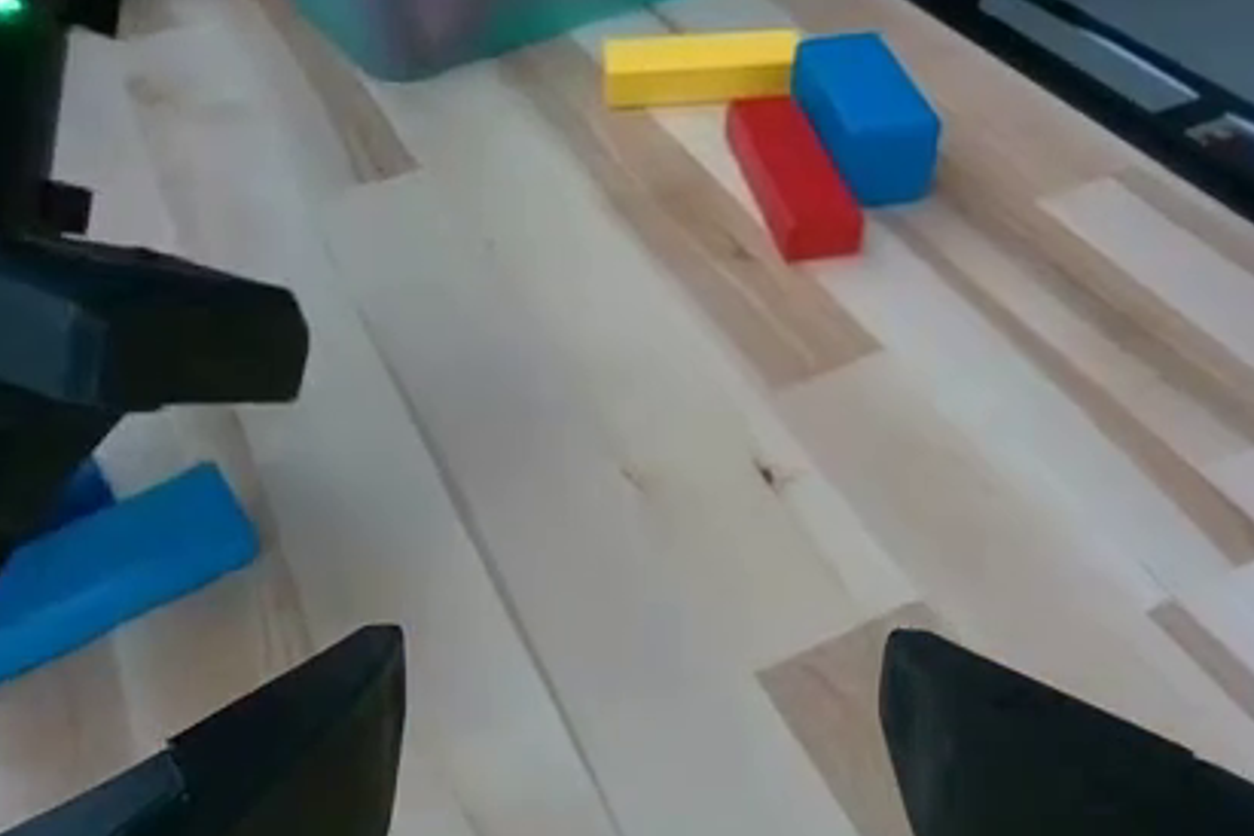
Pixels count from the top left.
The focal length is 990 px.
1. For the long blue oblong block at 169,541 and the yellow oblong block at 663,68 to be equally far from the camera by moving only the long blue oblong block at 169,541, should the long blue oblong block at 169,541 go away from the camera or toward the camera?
Away from the camera
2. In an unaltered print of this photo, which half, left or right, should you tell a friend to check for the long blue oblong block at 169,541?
Left
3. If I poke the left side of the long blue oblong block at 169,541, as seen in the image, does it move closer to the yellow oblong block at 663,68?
Yes
